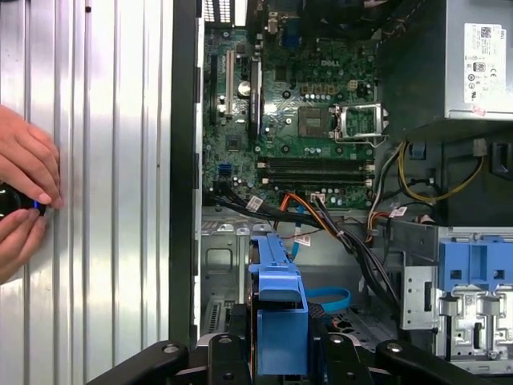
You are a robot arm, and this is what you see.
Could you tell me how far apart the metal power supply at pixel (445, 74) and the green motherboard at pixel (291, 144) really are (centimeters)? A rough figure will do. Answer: 19
